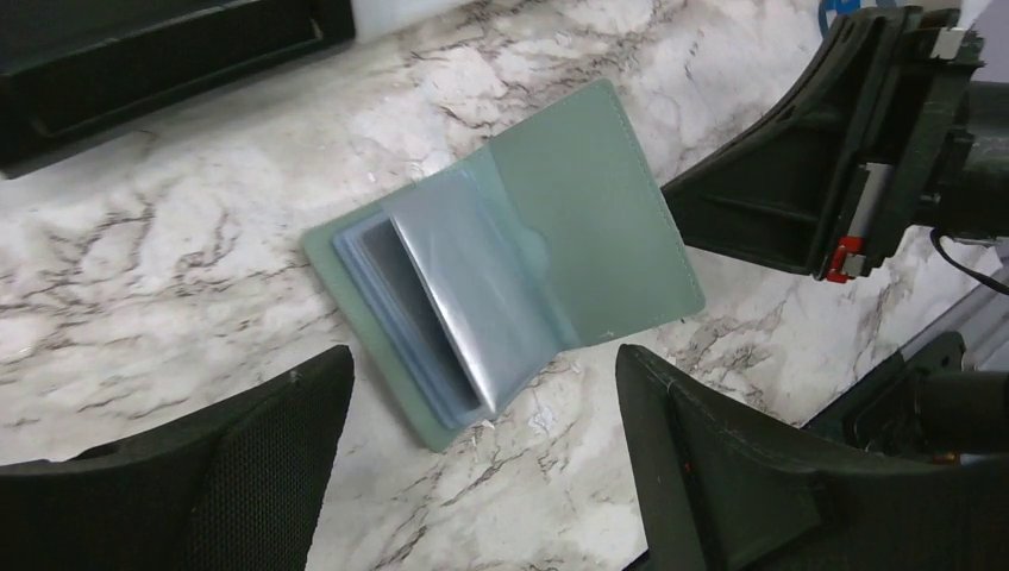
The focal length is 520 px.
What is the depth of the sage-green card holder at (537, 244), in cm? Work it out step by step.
Real span ≈ 13.0 cm
Opposite edges: (364, 346), (659, 192)
Span in the image = √((659 − 364)² + (346 − 192)²) = 333 px
Depth = focal length × real span / span in the image = 520 × 13.0 / 333 = 20.3 cm
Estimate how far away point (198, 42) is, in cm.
16.1
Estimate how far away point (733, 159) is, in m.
0.22
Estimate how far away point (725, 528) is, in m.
0.08
